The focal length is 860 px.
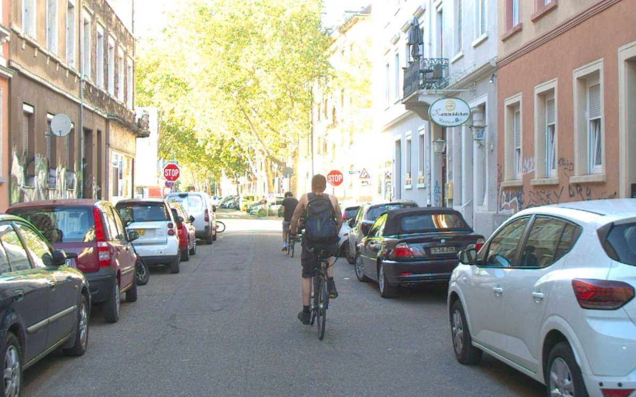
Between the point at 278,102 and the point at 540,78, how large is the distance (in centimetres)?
5265

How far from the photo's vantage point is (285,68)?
207 feet

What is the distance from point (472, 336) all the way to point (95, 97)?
25230 millimetres

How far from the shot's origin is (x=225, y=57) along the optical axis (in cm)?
6681

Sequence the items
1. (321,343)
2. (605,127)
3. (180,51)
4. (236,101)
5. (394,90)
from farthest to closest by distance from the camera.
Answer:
(180,51) → (236,101) → (394,90) → (605,127) → (321,343)

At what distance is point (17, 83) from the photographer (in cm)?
2098

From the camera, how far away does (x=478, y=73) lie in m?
22.4

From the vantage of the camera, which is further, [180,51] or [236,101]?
[180,51]

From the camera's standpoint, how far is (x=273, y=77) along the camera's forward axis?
62.3m

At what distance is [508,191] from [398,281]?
806 cm

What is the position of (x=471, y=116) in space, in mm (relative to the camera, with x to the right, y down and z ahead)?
(4356, -2224, 24425)

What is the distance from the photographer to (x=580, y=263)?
589 cm

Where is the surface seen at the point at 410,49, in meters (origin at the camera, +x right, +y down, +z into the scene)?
(3.66, -5.64, 34.01)

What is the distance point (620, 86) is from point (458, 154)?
38.6 ft

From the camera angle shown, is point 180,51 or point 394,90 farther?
point 180,51

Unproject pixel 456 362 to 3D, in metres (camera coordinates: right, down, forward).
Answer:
(1.33, 1.51, 8.30)

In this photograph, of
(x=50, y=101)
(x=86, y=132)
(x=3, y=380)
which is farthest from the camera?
(x=86, y=132)

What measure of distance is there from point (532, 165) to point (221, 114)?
49507 mm

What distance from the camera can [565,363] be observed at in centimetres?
592

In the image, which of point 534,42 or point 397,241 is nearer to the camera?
point 397,241

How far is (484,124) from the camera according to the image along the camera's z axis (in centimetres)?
2317

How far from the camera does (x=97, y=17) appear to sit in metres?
31.5

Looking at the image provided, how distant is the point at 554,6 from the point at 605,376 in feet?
42.3
